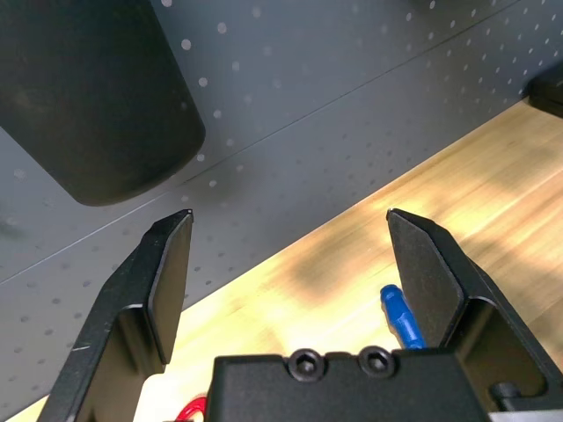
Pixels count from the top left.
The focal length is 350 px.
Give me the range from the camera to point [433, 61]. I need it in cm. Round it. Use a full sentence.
The z-distance from the camera to point [433, 61] is 33 centimetres.
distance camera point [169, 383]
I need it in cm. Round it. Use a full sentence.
Point [169, 383] sits 30 centimetres from the camera.
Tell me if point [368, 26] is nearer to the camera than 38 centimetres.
Yes
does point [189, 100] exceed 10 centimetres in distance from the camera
Yes
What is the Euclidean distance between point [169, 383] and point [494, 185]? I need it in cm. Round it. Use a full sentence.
In the real scene, point [169, 383] and point [494, 185] are separated by 38 centimetres, point to point.
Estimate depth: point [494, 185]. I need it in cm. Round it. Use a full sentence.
The camera sees point [494, 185] at a depth of 37 centimetres.
